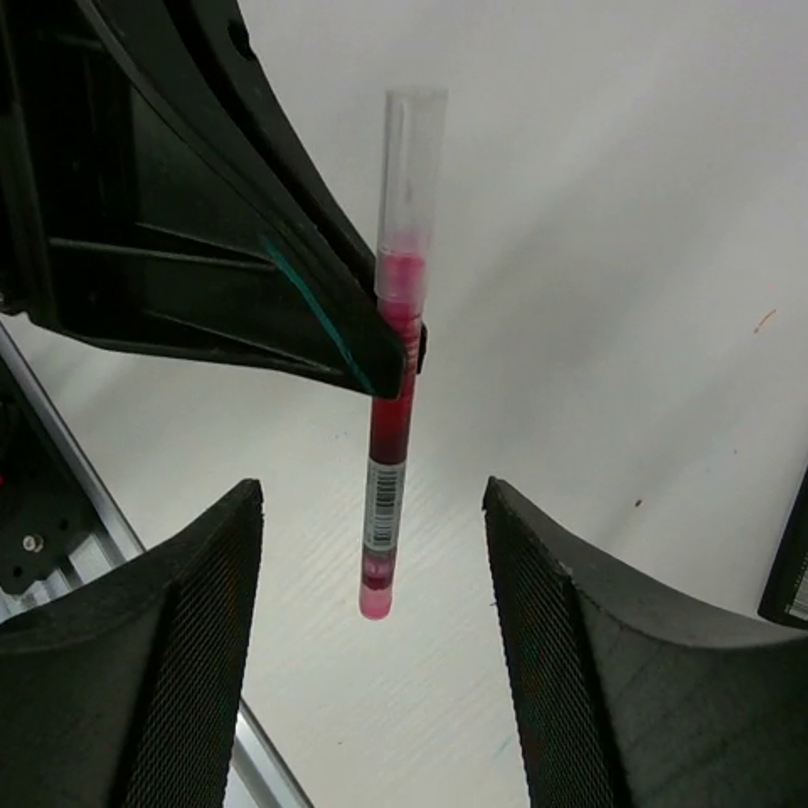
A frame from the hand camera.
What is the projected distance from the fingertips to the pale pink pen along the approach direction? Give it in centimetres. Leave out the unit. 0.6
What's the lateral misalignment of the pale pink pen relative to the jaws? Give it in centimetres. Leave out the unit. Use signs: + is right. +0.3
